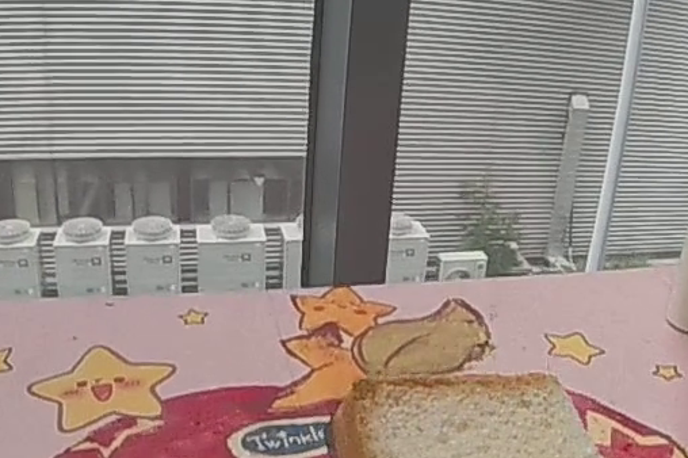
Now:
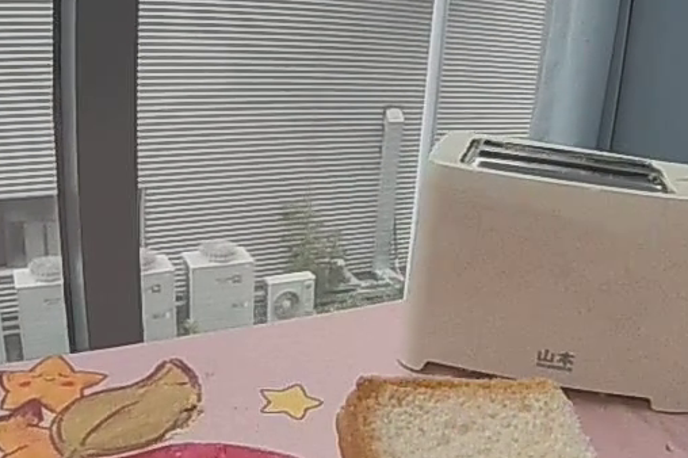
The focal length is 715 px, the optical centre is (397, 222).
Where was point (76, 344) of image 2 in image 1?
[318, 286]
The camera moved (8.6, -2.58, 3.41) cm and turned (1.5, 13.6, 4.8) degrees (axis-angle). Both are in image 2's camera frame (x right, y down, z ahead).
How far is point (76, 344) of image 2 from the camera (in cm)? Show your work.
Same point in image 1: (318, 286)
Lens distortion: too large to triangulate
Depth: about 79.2 cm
